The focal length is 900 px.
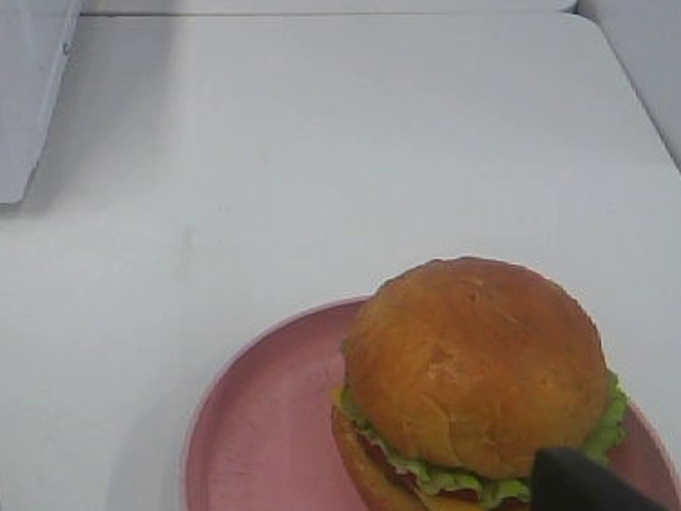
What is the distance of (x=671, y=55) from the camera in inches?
23.77

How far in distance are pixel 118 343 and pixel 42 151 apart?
6.69 inches

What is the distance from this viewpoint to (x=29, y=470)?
0.403m

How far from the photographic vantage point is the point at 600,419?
0.366 meters

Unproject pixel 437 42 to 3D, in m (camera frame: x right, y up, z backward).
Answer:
(0.070, 0.157, -0.686)

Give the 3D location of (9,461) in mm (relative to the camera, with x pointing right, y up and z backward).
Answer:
(-153, -95, -406)

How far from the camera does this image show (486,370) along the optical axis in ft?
1.110

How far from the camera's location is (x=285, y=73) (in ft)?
2.114

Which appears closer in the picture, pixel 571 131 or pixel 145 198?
pixel 145 198

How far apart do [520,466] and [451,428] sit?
0.101 ft

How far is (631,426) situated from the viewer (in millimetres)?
417

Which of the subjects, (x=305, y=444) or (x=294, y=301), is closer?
(x=305, y=444)

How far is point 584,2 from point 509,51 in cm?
9.6

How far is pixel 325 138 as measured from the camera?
23.38 inches

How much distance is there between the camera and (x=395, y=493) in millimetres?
373

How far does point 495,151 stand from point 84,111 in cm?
27.1

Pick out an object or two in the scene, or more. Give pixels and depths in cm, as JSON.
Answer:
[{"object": "burger", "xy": [471, 399], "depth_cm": 33.7}]
